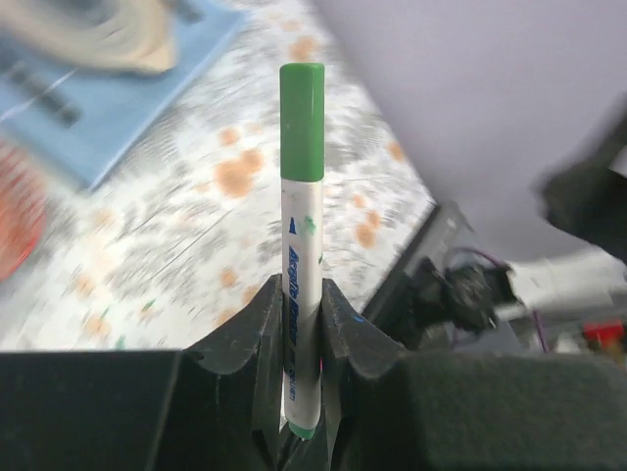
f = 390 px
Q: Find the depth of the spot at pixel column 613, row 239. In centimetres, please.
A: 25.4cm from the camera.
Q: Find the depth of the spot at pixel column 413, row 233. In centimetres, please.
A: 65.8cm from the camera.
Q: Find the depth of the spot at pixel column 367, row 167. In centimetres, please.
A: 63.5cm from the camera.
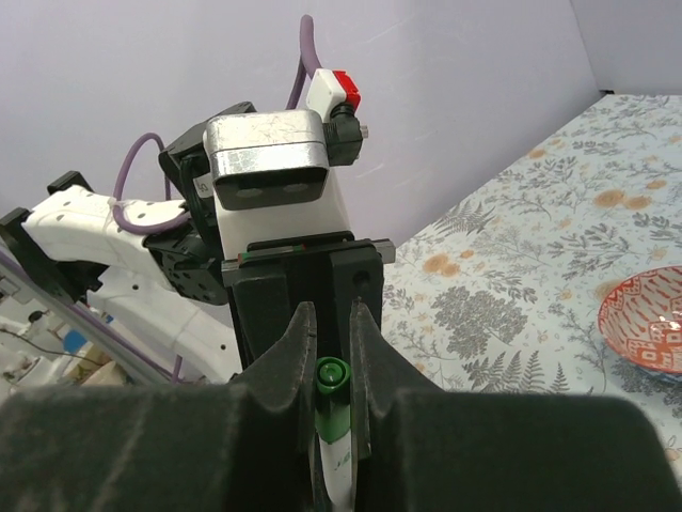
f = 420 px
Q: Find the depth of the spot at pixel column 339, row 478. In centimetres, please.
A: 16.0cm from the camera.
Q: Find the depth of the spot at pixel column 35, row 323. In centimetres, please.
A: 116.9cm from the camera.
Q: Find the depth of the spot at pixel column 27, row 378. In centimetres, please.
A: 117.7cm from the camera.
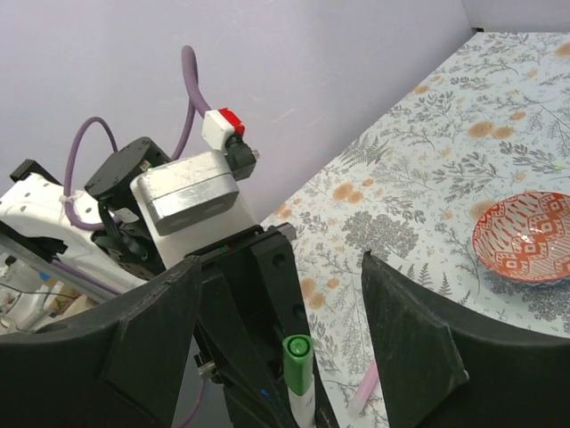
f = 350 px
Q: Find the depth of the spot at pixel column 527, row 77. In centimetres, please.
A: 60.3cm from the camera.
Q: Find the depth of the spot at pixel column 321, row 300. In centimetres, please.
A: 56.3cm from the camera.
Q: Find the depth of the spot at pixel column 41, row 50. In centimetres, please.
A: 56.9cm from the camera.
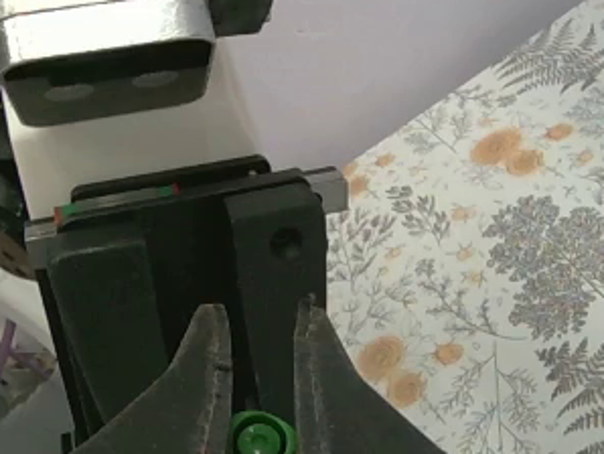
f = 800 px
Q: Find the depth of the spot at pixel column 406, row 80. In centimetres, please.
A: 80.8cm from the camera.
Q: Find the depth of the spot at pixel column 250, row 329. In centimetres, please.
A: 18.4cm from the camera.
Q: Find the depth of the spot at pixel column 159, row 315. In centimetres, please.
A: 18.9cm from the camera.
